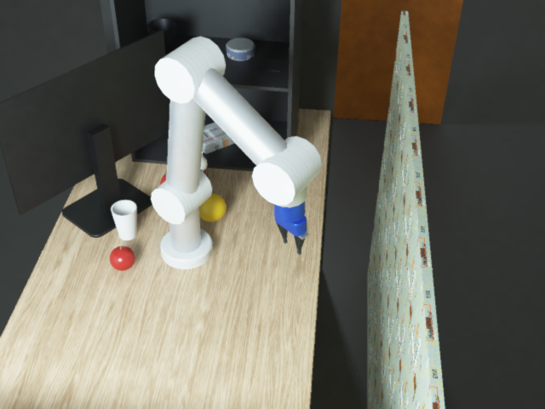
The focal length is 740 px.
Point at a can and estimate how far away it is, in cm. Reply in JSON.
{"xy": [240, 48], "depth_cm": 216.5}
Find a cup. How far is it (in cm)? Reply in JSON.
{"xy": [125, 219], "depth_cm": 196.8}
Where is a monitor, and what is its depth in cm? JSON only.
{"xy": [86, 132], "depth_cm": 193.4}
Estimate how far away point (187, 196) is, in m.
1.811
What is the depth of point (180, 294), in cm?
187.5
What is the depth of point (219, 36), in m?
2.290
